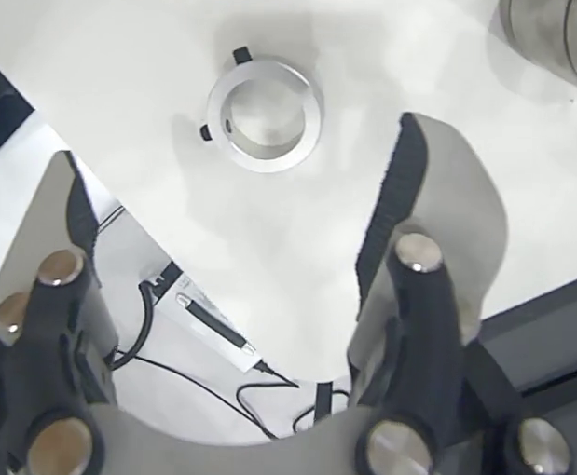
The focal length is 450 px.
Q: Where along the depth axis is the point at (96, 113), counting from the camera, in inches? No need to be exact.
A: It's about 8 inches away.
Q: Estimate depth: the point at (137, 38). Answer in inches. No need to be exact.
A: The depth is 7 inches.
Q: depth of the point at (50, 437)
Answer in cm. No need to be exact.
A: Roughly 6 centimeters.
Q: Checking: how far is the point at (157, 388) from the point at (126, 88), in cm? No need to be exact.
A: roughly 115 centimeters
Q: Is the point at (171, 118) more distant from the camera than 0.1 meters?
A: yes
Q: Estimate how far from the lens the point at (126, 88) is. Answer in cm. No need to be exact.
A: That's 20 centimeters.
